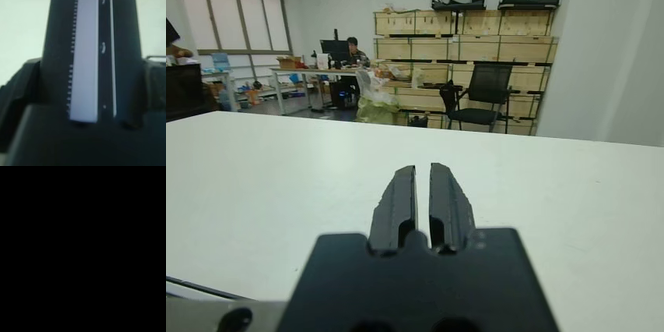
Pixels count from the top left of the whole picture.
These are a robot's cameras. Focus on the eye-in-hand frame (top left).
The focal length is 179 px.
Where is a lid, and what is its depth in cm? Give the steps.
Position in the image: (92, 46)
Edges: (73, 55), (98, 55)
Size in pixels = 98 - 73 = 25 px
Physical size ≈ 1.3 cm
Depth = focal length * physical size / size in pixels = 179 * 1.3 / 25 = 9.3 cm
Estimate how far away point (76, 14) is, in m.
0.108
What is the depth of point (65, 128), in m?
0.052
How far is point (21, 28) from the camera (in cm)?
43.0
